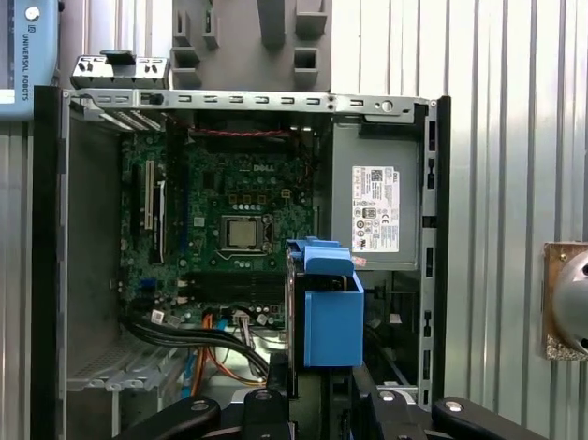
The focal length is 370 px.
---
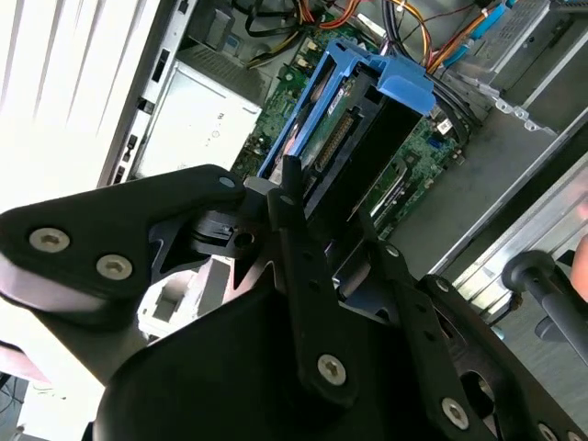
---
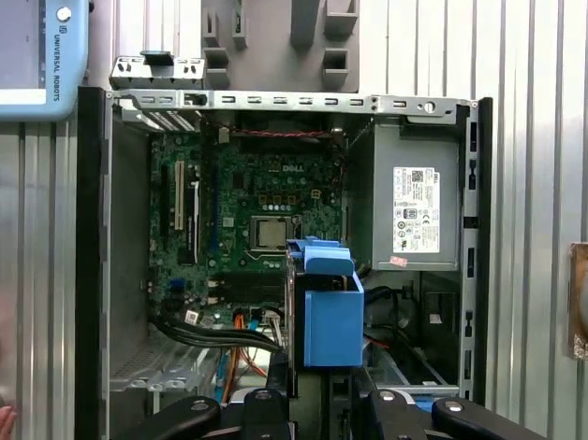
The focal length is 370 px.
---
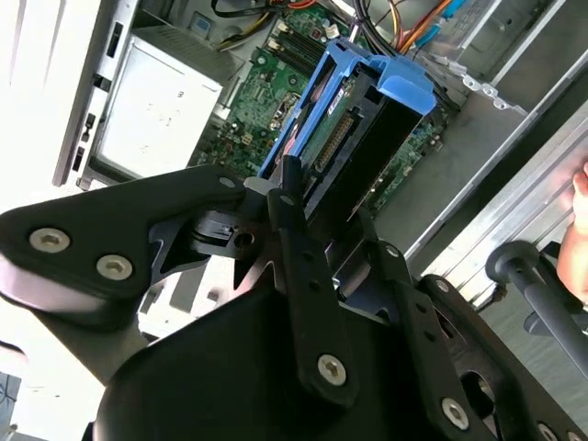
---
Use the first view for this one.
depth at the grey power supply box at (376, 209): 33.5 centimeters
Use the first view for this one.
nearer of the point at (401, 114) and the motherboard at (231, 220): the point at (401, 114)
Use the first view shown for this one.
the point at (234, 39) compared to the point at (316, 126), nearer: the point at (316, 126)
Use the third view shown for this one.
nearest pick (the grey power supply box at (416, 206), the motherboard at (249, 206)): the grey power supply box
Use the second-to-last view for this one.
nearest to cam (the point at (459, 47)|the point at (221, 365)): the point at (221, 365)
